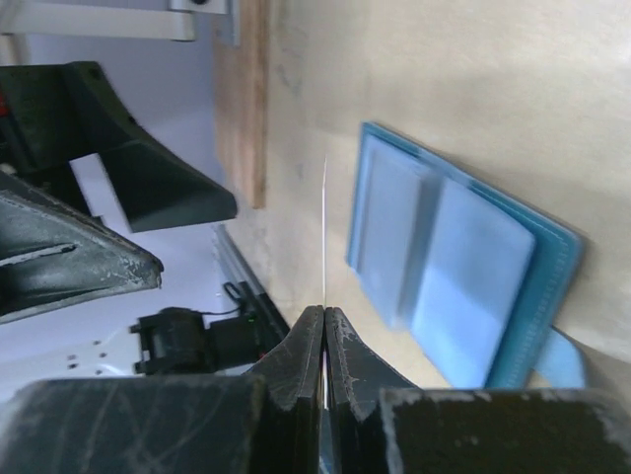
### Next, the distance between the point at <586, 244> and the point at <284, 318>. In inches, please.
about 15.1 inches

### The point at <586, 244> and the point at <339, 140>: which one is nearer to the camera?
the point at <586, 244>

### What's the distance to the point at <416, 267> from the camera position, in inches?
about 8.9 inches

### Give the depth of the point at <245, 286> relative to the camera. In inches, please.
about 24.4 inches

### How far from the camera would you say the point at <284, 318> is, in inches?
about 19.5 inches

